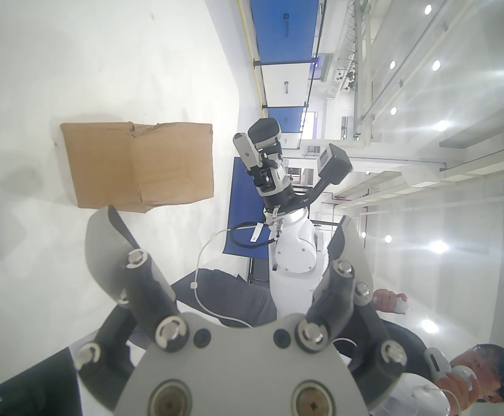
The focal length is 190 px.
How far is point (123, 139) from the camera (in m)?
0.151
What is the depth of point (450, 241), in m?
4.145
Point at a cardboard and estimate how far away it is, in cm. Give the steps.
Pixel: (128, 166)
Opposite edges: (136, 124), (137, 211)
Span in pixels = sqrt((137 - 136)**2 + (211 - 124)**2) = 87 px
Physical span ~ 7.6 cm
Depth = focal length * physical span / span in pixels = 190 * 7.6 / 87 = 16.6 cm
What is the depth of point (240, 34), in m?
2.671
